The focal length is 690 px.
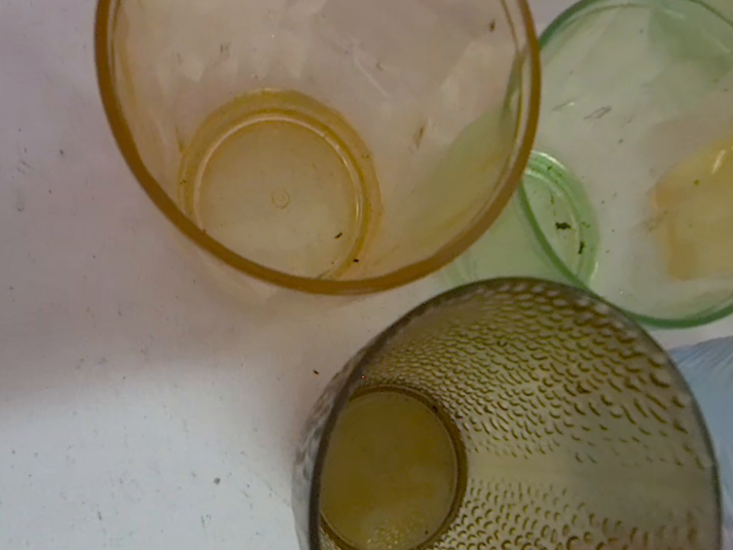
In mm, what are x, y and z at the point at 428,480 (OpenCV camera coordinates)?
(19, 60, 209)

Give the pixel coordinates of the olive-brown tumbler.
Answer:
(510, 512)

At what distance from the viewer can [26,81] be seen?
0.20 m

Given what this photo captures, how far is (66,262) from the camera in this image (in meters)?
0.20

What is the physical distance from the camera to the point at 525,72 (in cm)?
14.6

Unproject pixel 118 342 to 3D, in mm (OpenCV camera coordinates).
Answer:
(-73, 19, 198)

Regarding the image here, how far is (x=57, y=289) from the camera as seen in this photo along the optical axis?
0.20 meters

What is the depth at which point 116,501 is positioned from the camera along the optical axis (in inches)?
7.44

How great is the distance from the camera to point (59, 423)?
0.621ft

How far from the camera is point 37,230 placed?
0.20 meters

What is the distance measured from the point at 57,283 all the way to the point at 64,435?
41 mm

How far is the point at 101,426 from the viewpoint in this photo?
192mm

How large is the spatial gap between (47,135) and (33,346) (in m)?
0.06

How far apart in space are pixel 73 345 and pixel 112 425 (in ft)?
0.08
